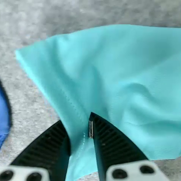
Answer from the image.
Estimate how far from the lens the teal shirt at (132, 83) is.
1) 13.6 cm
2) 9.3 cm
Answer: 1)
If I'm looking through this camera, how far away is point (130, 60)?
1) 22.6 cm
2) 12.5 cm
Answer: 2)
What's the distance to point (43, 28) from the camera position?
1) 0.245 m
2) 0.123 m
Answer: 2)
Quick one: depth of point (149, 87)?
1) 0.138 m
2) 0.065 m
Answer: 1)
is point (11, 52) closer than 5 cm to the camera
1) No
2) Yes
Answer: 1)
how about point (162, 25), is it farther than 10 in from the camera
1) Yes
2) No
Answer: 2)
